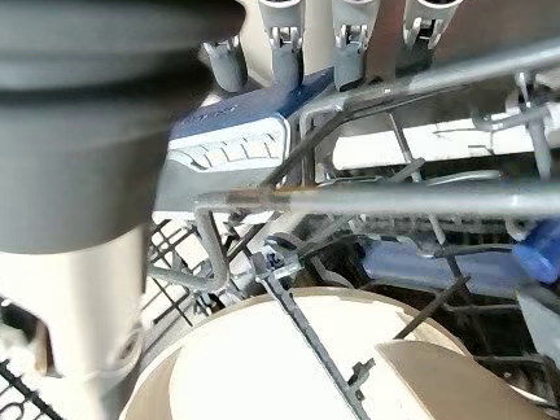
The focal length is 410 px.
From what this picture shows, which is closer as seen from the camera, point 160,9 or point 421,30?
point 160,9

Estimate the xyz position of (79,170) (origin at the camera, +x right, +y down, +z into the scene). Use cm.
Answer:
(-3.0, -0.6, 6.2)

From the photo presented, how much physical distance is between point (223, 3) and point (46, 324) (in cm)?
8.6

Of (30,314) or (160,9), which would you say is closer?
(160,9)

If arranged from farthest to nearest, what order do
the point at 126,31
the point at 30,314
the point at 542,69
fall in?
the point at 542,69 → the point at 30,314 → the point at 126,31

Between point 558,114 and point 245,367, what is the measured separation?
9.43 inches

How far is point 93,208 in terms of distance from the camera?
2.70 inches

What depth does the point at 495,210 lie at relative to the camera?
0.310 ft

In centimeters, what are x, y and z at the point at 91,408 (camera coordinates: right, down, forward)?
(-5.6, 5.9, 12.7)

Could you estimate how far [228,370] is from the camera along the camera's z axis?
0.289m

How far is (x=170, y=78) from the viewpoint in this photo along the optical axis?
6.1 cm

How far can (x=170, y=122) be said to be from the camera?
2.67 inches

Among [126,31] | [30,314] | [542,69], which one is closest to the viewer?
[126,31]

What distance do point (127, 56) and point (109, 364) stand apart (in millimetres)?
91

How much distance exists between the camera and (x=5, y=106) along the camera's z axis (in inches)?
2.12

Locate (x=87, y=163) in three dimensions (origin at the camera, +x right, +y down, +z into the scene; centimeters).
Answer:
(-2.9, -0.7, 6.2)

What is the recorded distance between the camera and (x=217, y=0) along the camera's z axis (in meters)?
0.060

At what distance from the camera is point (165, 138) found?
0.074 m

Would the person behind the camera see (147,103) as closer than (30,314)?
Yes

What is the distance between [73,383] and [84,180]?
77mm

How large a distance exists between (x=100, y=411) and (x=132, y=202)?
3.38 inches

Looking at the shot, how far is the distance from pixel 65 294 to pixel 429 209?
0.277ft

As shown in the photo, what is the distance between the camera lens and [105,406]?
0.422 ft
